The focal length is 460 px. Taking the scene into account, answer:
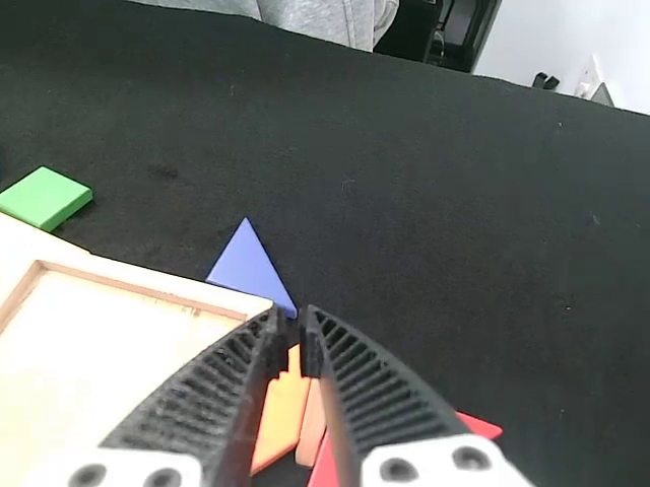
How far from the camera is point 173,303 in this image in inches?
8.32

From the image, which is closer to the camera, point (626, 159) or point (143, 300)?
point (143, 300)

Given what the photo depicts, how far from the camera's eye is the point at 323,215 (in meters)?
0.255

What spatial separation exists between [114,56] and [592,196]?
336mm

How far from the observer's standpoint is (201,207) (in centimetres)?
25.0

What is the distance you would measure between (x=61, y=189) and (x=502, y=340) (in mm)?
234

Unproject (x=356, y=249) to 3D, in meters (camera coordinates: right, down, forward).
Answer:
(0.020, 0.007, 0.243)

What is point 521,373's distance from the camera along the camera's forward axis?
0.681 feet

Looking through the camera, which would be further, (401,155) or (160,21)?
(160,21)

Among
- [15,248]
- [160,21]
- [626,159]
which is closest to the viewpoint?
[15,248]

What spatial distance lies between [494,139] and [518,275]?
11.2cm

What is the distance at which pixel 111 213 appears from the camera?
0.242 m

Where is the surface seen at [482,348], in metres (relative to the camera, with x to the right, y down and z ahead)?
(0.075, 0.052, 0.213)

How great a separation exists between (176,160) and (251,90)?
8.4 centimetres

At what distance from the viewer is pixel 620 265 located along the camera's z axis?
254 mm

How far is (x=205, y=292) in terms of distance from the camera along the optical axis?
21.2cm

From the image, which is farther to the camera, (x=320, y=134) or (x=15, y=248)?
(x=320, y=134)

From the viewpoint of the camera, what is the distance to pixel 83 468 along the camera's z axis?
73 millimetres

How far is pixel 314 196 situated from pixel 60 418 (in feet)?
0.522

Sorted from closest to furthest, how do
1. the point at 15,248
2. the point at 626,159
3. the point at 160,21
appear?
1. the point at 15,248
2. the point at 626,159
3. the point at 160,21

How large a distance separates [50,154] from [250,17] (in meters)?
0.205

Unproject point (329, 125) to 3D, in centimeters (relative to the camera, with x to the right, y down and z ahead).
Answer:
(0.7, -7.4, 30.5)

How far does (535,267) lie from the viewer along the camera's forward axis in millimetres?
247
